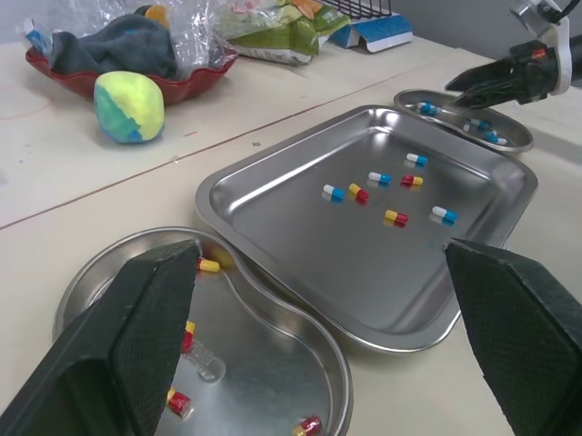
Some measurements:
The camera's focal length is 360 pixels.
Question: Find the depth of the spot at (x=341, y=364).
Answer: 0.184 meters

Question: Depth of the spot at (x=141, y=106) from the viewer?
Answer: 0.324 meters

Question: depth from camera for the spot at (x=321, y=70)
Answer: 0.582 meters

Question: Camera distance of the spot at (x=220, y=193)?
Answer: 0.293 meters

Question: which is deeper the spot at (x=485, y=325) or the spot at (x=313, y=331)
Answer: the spot at (x=313, y=331)

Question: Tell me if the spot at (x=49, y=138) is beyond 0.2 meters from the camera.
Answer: yes

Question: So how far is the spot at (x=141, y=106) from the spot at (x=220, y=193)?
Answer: 0.118 meters

